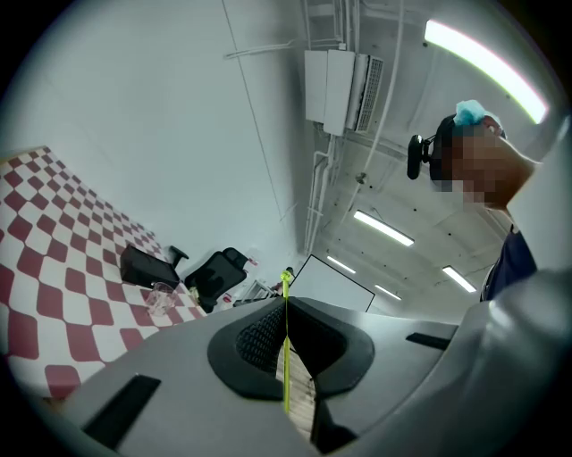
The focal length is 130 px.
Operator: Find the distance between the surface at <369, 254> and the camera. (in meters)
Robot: 4.320 meters
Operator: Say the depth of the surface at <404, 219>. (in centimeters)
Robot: 242.9 centimeters
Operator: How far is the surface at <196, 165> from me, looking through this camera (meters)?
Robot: 0.921 meters
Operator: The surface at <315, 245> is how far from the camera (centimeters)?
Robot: 513.4 centimeters
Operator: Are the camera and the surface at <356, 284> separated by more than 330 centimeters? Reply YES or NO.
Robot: NO
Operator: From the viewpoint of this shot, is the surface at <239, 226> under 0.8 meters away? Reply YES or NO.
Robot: NO
